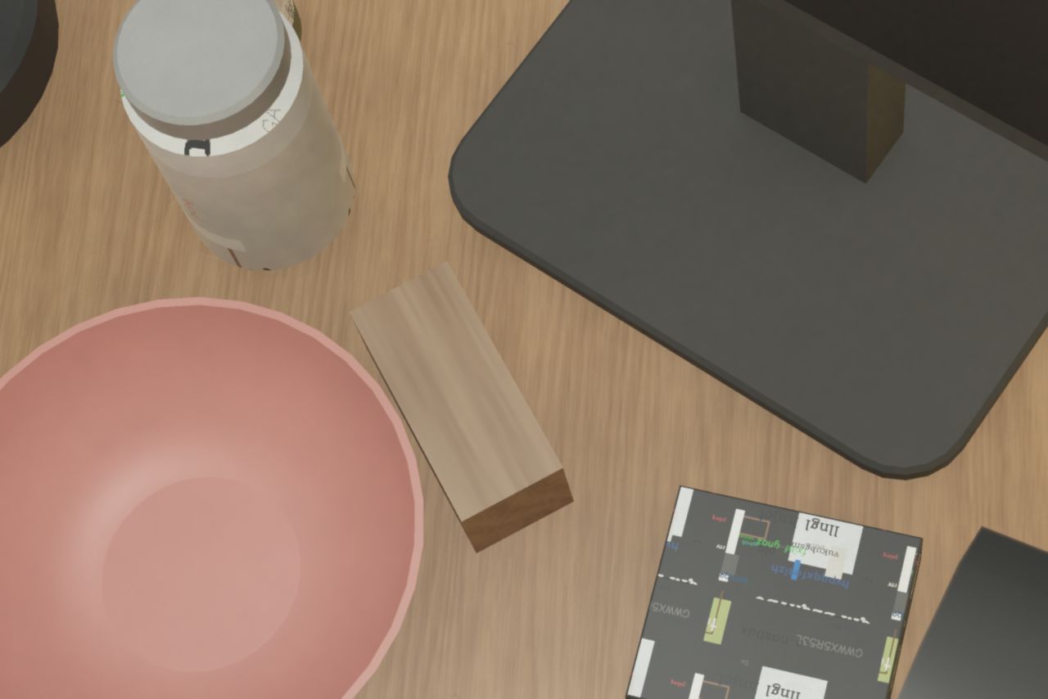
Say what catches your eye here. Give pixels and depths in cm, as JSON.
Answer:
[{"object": "block", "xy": [463, 407], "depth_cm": 84.5}]

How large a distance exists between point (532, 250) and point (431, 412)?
8.3 centimetres

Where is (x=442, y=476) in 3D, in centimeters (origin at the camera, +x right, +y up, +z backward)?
(-2.8, -4.4, -83.6)

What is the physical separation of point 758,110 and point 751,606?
190mm

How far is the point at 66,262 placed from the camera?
3.040 ft

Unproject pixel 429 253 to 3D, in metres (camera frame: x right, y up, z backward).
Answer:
(-0.035, 0.036, -0.909)

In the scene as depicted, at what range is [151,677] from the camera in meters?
0.856

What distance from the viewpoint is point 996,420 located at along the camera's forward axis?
0.858 m

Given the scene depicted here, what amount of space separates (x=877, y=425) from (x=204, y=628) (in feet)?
0.811

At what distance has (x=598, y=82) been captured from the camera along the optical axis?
91.6 centimetres

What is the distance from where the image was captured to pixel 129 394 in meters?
0.880

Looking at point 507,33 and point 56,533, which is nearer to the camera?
point 56,533

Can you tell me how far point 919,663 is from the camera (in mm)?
362

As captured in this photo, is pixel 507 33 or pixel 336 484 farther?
pixel 507 33

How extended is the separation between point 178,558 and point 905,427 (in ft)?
0.858

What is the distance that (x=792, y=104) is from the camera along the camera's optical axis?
869 millimetres

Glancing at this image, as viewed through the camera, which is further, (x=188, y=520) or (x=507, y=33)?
(x=507, y=33)

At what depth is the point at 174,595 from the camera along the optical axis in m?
0.867
